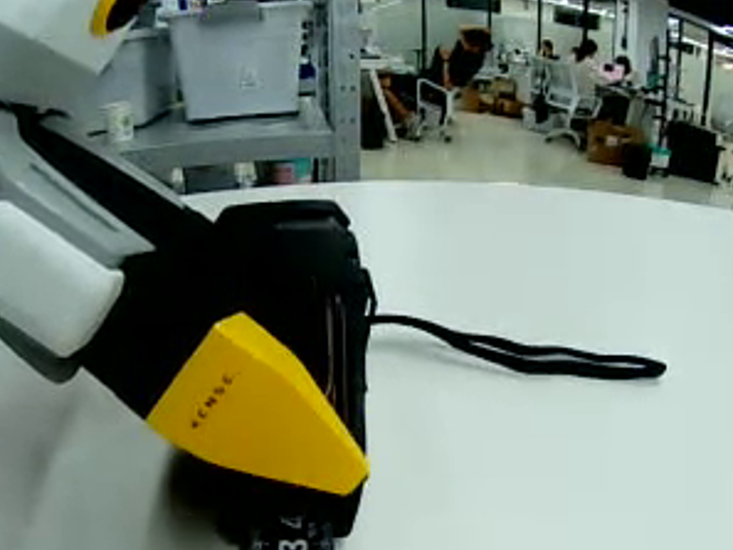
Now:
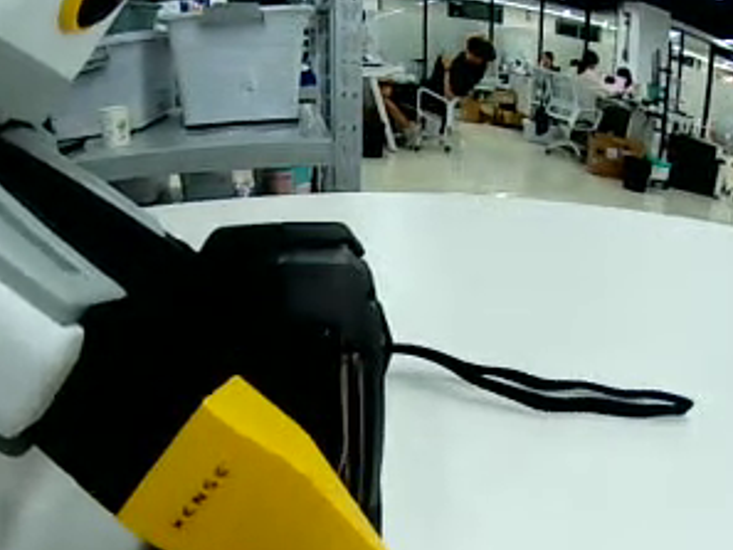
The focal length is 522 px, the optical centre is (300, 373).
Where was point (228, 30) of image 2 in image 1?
[227, 26]
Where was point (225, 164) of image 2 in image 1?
[227, 157]
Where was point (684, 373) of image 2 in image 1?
[662, 342]
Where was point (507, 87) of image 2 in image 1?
[506, 76]
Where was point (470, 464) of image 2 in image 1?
[456, 418]
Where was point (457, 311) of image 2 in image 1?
[448, 288]
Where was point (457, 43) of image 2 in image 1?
[454, 33]
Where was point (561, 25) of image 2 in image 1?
[559, 14]
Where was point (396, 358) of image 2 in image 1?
[386, 326]
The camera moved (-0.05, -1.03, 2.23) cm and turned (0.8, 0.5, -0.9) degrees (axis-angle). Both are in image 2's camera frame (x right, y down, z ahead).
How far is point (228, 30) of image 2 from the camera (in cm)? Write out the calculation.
In image 1: (227, 26)
Lens distortion: too large to triangulate
Estimated depth ≈ 87.4 cm
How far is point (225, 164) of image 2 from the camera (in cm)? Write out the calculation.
In image 1: (227, 157)
Lens distortion: too large to triangulate
Estimated depth ≈ 86.1 cm
